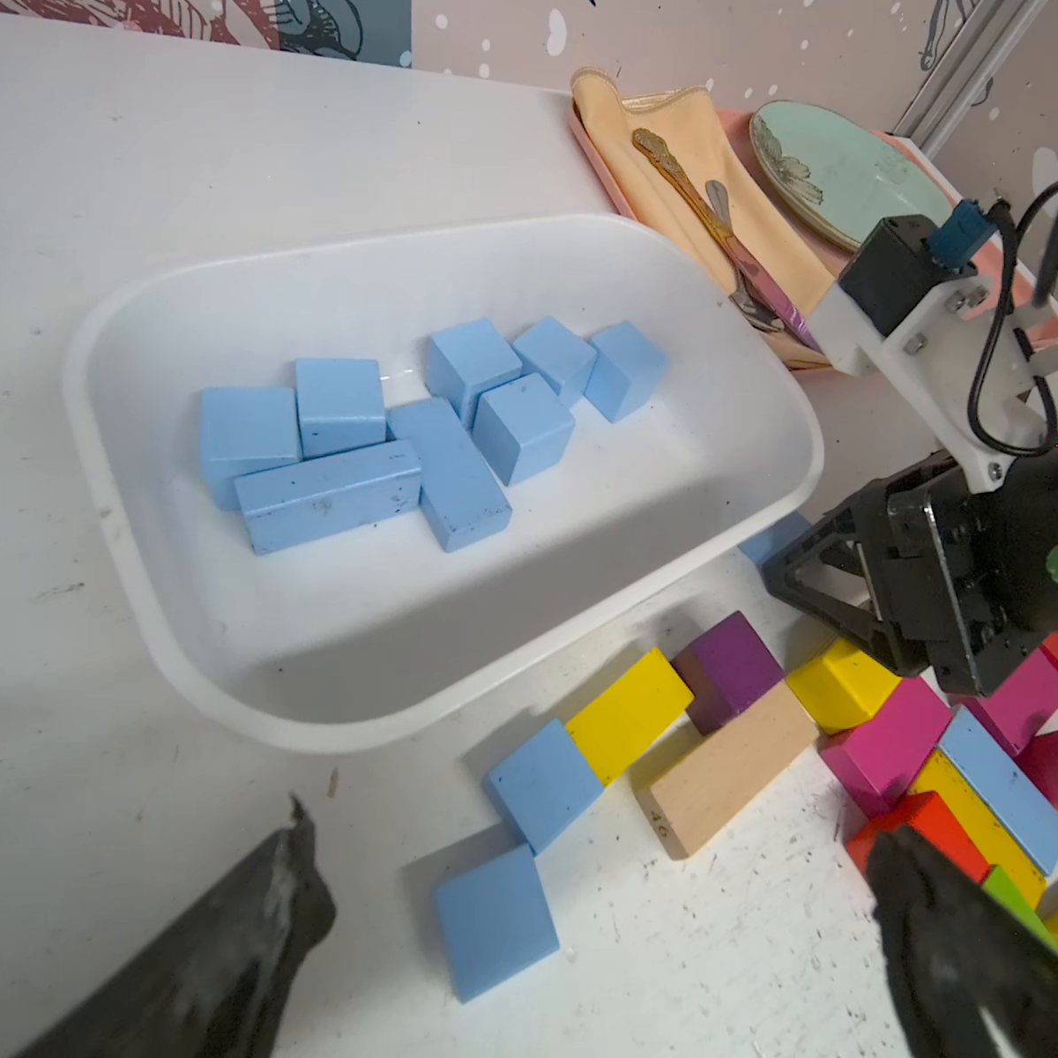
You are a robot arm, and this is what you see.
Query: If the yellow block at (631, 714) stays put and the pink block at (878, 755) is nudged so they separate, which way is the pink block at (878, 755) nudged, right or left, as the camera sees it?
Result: right
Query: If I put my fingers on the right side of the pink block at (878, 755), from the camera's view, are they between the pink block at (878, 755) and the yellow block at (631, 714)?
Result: no
